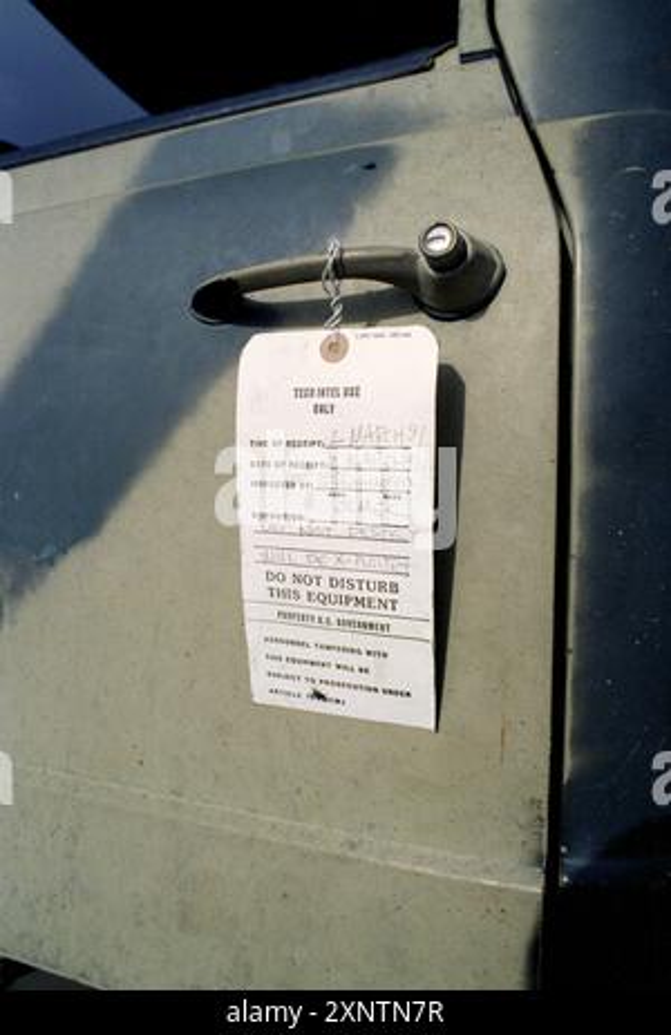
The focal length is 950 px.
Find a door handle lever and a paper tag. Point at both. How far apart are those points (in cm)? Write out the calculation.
Door handle lever: pixel (412, 271), depth ≈ 48.5 cm
Paper tag: pixel (341, 519), depth ≈ 51.2 cm
Difference in the image plane ≈ 13.2 cm
Depth difference = 51.2 - 48.5 = 2.7 cm
Straight-line distance = √(difference in the image plane² + depth difference²) = √(13.2² + 2.7²) = 13.5 cm
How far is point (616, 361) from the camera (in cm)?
46.3
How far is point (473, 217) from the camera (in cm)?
49.5
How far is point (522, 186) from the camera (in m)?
0.485
